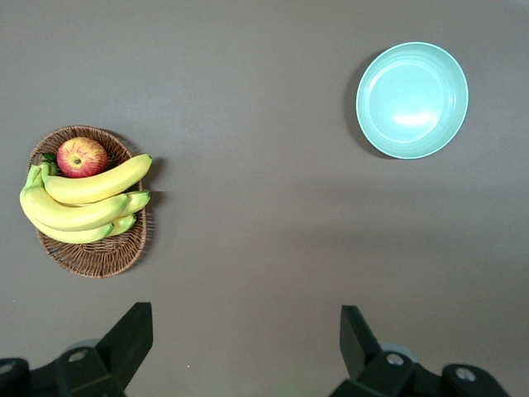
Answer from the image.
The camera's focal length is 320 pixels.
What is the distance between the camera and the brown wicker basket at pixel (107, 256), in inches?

23.9 in

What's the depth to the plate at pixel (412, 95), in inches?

22.6 in

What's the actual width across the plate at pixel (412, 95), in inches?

7.7 in

